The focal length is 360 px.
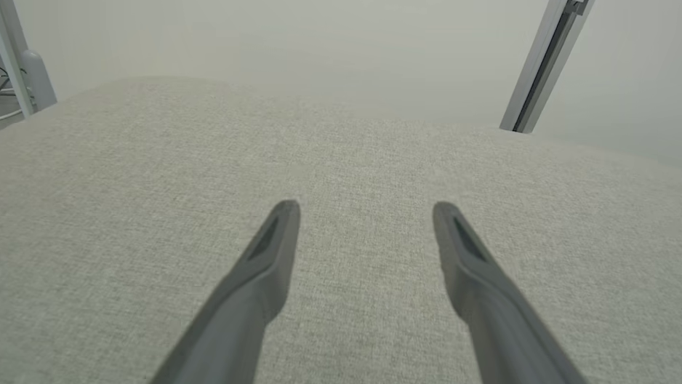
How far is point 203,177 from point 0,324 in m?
0.133

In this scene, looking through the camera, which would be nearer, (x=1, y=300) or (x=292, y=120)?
(x=1, y=300)

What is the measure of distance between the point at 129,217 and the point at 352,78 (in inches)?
21.61

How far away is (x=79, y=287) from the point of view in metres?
0.191

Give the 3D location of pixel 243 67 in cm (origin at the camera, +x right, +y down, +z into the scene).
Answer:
(-19.1, -25.1, 72.8)

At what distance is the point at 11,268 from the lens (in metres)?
0.198

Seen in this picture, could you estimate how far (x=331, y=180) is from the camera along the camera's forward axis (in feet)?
0.901

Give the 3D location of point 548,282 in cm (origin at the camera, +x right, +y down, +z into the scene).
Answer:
(12.7, 5.5, 20.4)

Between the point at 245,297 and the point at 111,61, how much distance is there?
2.928 ft

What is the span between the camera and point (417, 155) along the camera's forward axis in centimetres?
31.9

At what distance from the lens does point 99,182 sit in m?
0.260

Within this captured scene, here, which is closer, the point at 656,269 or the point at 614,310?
the point at 614,310

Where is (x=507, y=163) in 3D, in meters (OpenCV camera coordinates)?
(0.158, -0.028, 0.321)

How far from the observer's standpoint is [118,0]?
27.38 inches

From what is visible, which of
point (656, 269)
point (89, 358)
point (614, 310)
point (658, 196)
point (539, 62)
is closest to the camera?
point (89, 358)

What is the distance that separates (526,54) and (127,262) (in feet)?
2.226

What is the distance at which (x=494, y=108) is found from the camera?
2.243 feet

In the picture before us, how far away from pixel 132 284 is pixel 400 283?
141mm

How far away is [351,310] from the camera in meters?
0.185

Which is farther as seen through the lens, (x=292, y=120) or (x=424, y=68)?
(x=424, y=68)

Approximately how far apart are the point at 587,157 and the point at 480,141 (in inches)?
4.62

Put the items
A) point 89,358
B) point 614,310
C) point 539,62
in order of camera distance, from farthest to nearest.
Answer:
point 539,62 → point 614,310 → point 89,358

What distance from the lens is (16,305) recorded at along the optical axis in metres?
0.181
